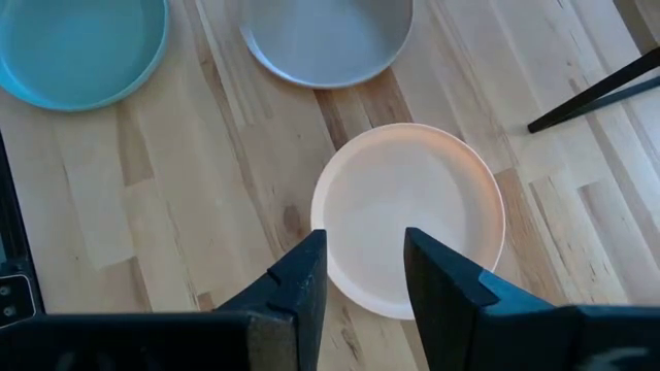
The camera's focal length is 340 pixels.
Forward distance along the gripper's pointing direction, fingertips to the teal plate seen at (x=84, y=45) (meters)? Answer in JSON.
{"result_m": 0.287}
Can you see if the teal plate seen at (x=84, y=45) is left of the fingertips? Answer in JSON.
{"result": true}
